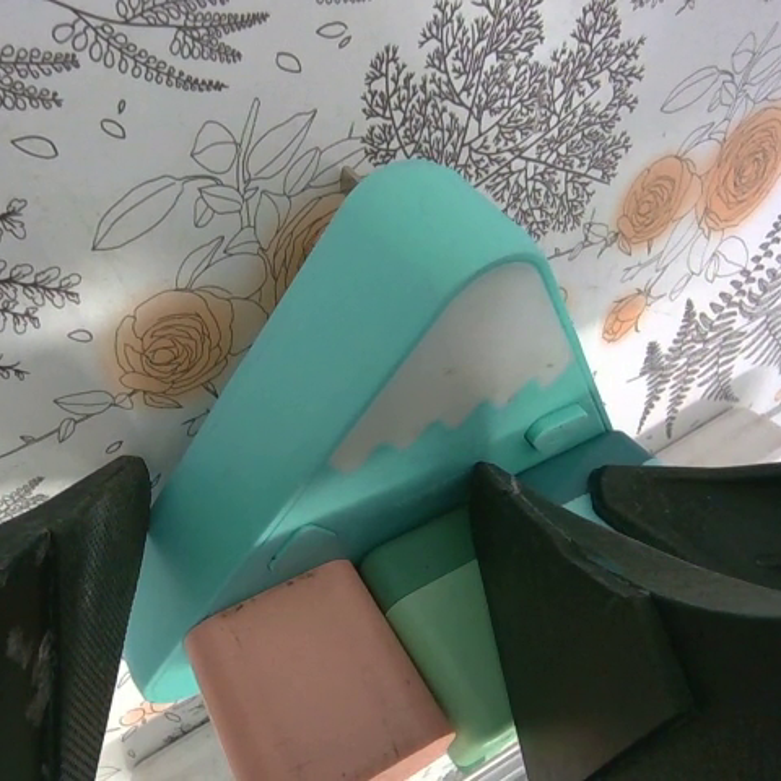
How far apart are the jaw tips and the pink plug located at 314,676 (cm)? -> The gap is 4.4 cm.
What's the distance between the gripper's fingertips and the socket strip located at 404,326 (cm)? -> Around 5.7 cm to the socket strip located at 404,326.
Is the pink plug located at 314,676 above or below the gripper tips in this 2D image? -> In the 2D image, the pink plug located at 314,676 is below the gripper tips.
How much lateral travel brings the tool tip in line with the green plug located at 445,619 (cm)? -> Around 3.0 cm to the right.
